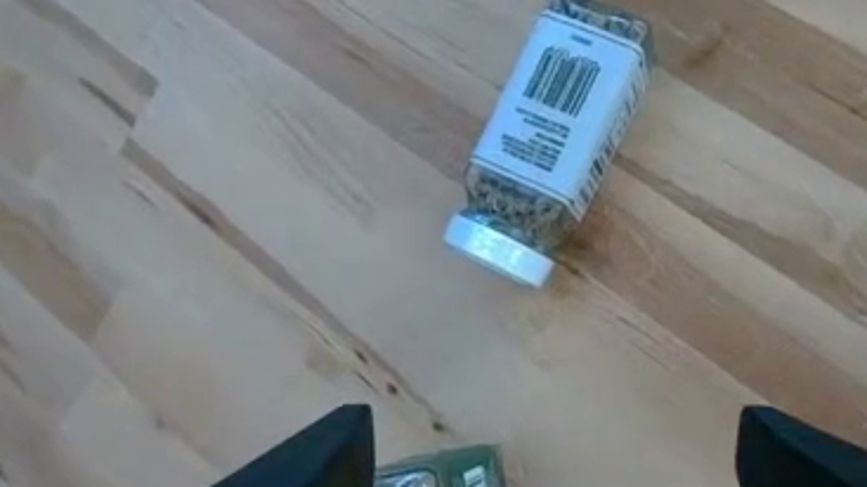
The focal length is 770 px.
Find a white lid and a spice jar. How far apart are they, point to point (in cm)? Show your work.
White lid: at (509, 256), depth ≈ 28.7 cm
Spice jar: at (539, 159), depth ≈ 28.4 cm
Gap across the image ≈ 3.8 cm
Depth gap = 28.7 - 28.4 = 0.3 cm
Total distance = √(gap across the image² + depth gap²) = √(3.8² + 0.3²) = 3.8 cm
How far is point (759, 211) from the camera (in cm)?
30.3
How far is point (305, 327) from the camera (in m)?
0.356
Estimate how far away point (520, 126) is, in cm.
28.7
